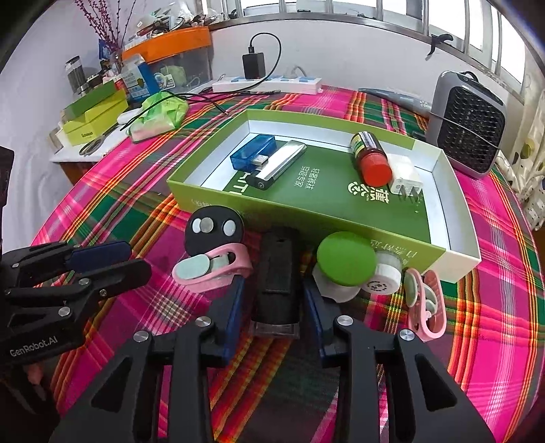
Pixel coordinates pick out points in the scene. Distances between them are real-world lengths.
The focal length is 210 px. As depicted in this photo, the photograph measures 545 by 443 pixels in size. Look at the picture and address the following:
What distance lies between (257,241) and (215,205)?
3.9cm

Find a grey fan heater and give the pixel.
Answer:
[466,126]

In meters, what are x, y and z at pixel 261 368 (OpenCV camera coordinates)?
(-0.005, 0.078, 0.098)

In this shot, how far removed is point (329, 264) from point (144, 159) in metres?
0.280

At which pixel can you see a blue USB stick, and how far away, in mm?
(252, 155), 188 mm

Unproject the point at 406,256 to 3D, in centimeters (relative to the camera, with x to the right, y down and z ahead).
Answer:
(8.5, 1.7, 11.1)

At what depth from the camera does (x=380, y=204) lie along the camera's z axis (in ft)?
0.531

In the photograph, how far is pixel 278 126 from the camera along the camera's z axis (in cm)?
23.0

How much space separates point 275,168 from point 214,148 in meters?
0.067

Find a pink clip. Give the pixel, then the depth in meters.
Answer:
[211, 269], 0.119 meters

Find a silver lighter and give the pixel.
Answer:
(279, 164)

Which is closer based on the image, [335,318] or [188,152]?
[335,318]

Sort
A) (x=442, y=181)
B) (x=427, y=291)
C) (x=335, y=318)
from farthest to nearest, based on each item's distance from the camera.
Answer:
(x=442, y=181) > (x=427, y=291) > (x=335, y=318)

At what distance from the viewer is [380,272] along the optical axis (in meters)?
0.100

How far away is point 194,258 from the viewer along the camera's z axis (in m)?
0.120

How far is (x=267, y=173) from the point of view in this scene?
0.178 m

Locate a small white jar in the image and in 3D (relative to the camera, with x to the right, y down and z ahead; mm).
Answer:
(383,276), at (60, 26, 99)

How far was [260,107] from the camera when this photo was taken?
12.22 inches

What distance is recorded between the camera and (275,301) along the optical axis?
0.344ft

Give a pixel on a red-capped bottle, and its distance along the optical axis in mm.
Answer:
(371, 158), 159 mm

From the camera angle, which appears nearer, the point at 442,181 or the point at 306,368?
the point at 306,368

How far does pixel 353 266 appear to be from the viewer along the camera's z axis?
10.1 cm

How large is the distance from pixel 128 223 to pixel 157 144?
0.166 metres
